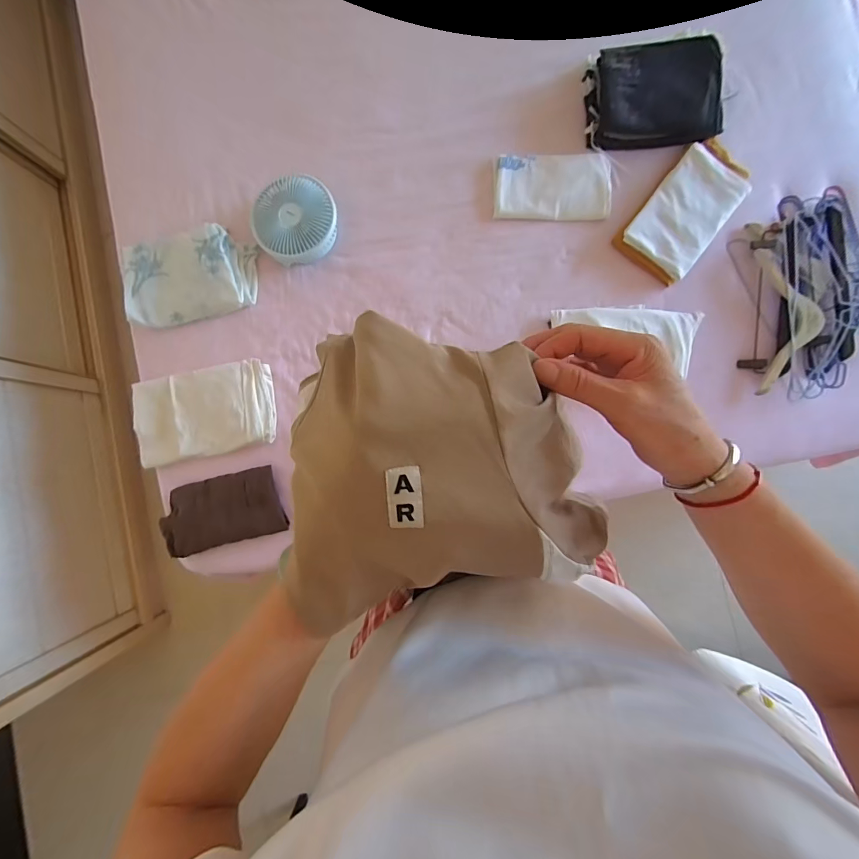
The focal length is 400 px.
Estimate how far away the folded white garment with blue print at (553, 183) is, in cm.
86.6
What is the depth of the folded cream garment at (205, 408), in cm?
87.1
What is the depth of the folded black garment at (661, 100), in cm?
83.7
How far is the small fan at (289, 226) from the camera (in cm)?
87.7
